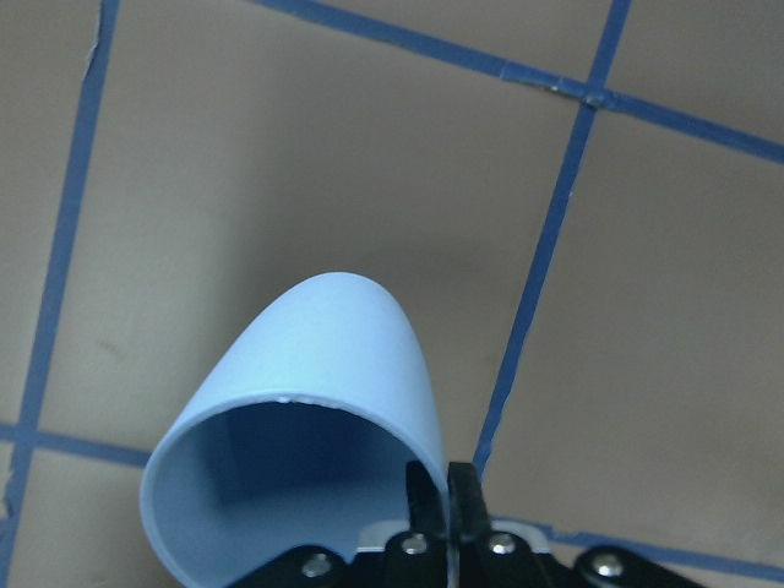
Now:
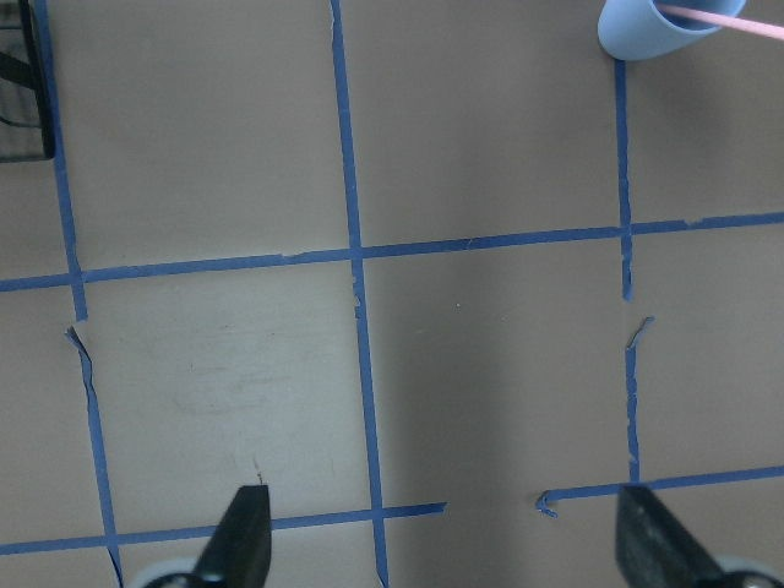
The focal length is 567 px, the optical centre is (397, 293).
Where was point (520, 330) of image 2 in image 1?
out of view
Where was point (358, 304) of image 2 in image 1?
out of view
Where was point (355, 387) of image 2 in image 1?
out of view
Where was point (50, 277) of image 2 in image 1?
out of view
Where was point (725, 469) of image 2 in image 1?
out of view
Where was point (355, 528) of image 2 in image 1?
out of view
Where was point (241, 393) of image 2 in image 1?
out of view
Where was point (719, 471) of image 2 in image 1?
out of view
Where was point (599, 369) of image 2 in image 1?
out of view
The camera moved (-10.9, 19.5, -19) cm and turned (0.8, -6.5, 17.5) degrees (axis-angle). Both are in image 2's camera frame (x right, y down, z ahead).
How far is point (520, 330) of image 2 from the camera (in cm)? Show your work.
In image 1: out of view, so can't triangulate
Depth ≈ 51.1 cm
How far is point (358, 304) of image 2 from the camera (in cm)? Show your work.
In image 1: out of view, so can't triangulate
Depth ≈ 50.2 cm
